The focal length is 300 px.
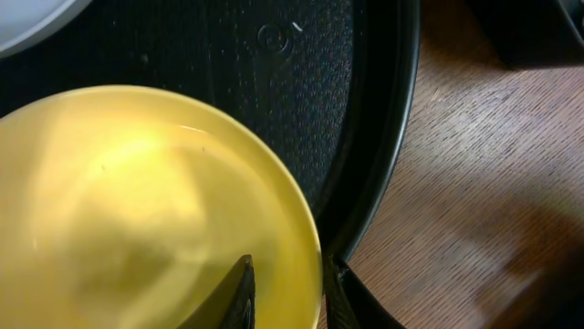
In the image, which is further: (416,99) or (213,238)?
(416,99)

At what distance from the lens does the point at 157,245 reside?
0.129 m

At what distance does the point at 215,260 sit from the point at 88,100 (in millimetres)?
80

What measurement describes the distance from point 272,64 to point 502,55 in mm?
121

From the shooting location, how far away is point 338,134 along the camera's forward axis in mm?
147

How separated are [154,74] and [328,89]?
8.2 centimetres

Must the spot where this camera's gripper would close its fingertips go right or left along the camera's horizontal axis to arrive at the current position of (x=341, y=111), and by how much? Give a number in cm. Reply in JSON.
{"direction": "right", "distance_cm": 2.5}

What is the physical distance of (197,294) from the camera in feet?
0.434

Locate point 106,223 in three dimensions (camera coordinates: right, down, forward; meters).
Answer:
(-0.078, 0.024, 0.122)

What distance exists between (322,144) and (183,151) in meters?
0.065

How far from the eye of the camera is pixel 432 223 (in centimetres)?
15.9

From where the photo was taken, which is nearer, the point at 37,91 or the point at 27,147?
the point at 27,147

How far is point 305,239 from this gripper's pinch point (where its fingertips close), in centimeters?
1.8

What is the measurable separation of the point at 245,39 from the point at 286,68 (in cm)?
2.3

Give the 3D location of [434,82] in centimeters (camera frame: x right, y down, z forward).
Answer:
(7.4, -4.3, 15.4)

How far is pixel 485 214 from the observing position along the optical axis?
0.535 ft

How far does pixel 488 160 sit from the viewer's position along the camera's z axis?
0.161 meters

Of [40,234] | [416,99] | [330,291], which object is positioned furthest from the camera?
[416,99]

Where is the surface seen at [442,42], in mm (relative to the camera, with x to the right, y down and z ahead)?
(78, -64, 153)

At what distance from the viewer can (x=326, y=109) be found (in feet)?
0.479

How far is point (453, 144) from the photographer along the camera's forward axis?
15.8 centimetres

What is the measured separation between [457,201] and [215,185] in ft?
0.419

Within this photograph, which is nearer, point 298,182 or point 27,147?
point 27,147

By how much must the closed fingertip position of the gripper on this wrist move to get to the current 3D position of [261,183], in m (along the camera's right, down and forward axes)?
(-0.012, -0.026, 0.025)

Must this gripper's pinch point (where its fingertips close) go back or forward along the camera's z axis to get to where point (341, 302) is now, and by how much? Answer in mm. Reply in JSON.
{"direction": "back", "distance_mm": 28}

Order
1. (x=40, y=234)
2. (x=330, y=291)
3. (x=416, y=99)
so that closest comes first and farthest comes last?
(x=330, y=291), (x=40, y=234), (x=416, y=99)

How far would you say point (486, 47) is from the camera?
156 mm
